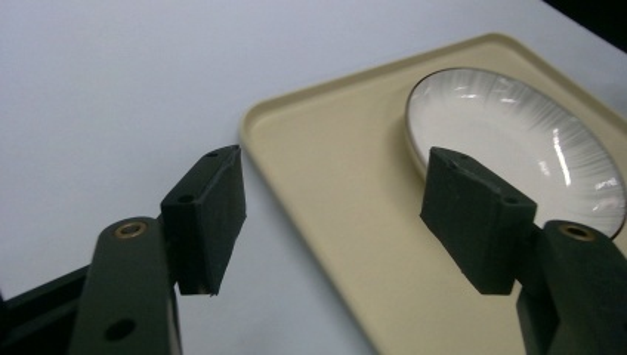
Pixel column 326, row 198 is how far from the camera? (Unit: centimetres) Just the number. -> 23.2
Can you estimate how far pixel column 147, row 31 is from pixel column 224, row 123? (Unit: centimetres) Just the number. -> 13.5
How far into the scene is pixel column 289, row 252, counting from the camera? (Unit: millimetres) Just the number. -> 204
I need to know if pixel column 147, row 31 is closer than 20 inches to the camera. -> Yes.
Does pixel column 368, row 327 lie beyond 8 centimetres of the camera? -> Yes.
